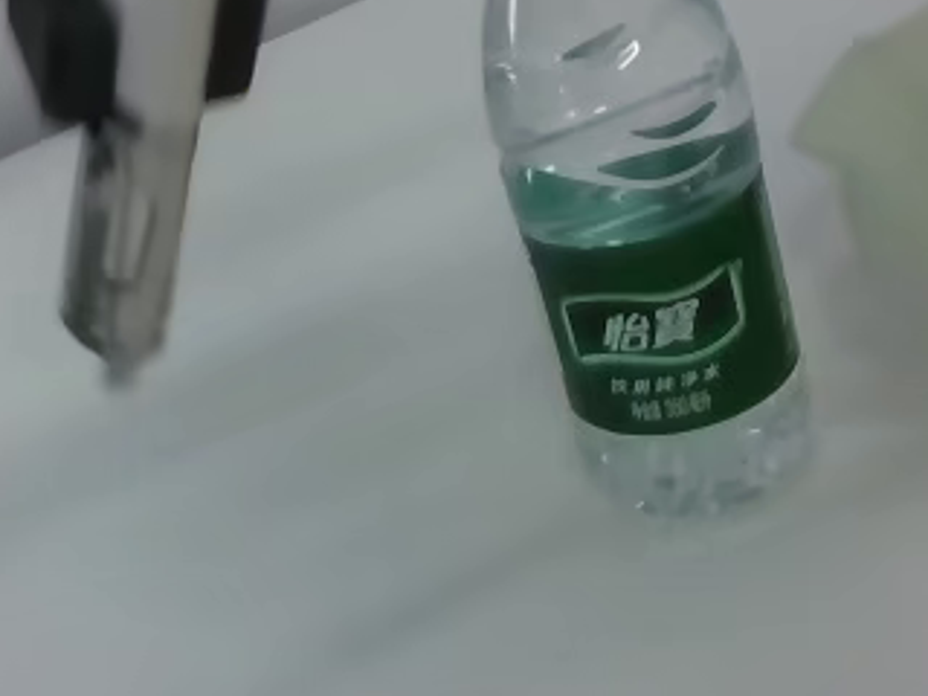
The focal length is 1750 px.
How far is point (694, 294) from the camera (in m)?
0.403
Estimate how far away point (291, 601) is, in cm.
46.3
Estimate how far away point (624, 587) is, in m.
0.427
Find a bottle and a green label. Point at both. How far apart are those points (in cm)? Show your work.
Bottle: pixel (619, 105), depth ≈ 38.5 cm
Green label: pixel (671, 323), depth ≈ 40.6 cm
Gap in the image plane ≈ 4.9 cm
Depth gap = 40.6 - 38.5 = 2.1 cm
Distance = √(gap in the image plane² + depth gap²) = √(4.9² + 2.1²) = 5.3 cm
